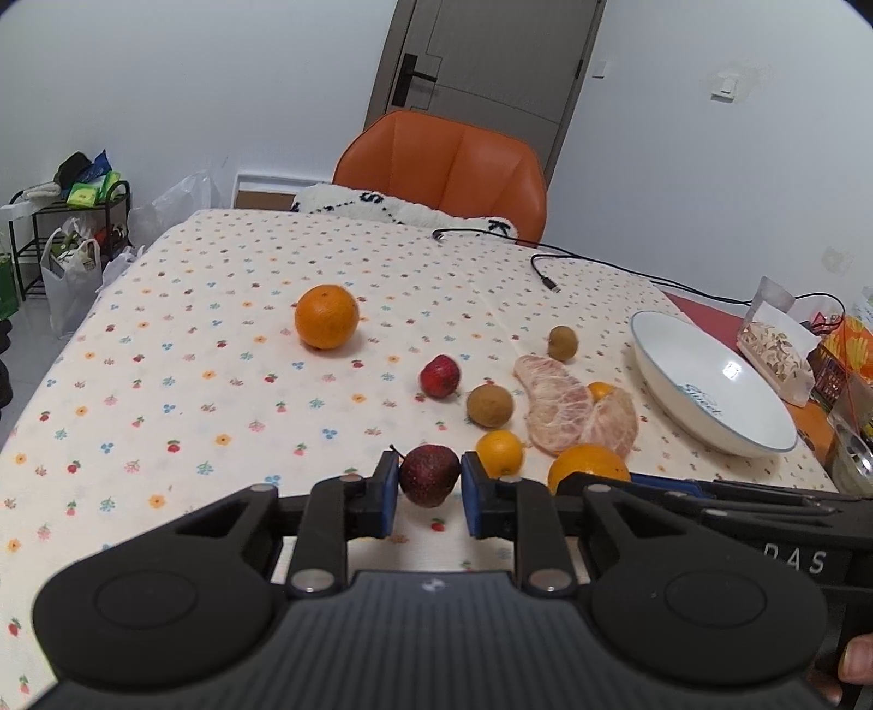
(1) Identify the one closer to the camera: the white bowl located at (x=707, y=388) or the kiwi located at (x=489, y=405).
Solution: The kiwi
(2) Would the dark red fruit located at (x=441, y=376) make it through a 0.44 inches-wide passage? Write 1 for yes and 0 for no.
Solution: 0
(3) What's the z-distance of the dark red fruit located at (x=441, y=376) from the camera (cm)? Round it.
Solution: About 24 centimeters
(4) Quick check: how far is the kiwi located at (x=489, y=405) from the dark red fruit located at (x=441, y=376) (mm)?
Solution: About 33 millimeters
